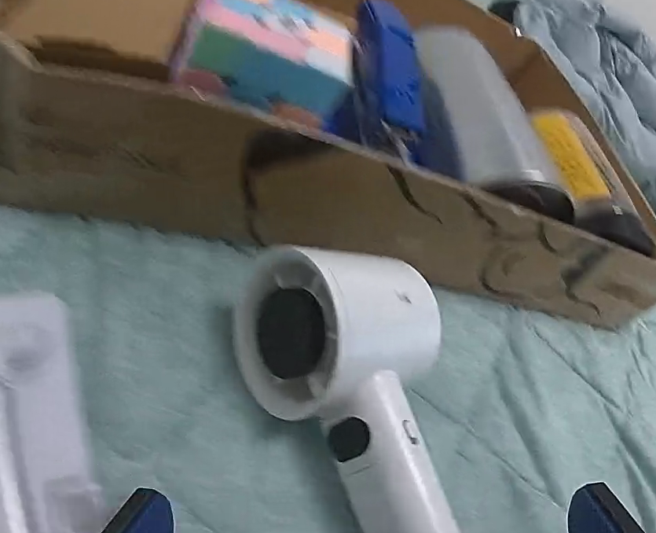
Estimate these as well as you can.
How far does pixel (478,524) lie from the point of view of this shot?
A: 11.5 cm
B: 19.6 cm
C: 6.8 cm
B: 19.6 cm
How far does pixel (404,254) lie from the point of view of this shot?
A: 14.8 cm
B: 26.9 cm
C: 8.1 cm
B: 26.9 cm
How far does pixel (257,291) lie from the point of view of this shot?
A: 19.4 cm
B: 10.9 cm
A: 19.4 cm
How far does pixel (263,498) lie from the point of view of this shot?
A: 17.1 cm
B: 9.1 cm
A: 17.1 cm
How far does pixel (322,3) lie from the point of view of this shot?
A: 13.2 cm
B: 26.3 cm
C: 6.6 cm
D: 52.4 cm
D: 52.4 cm
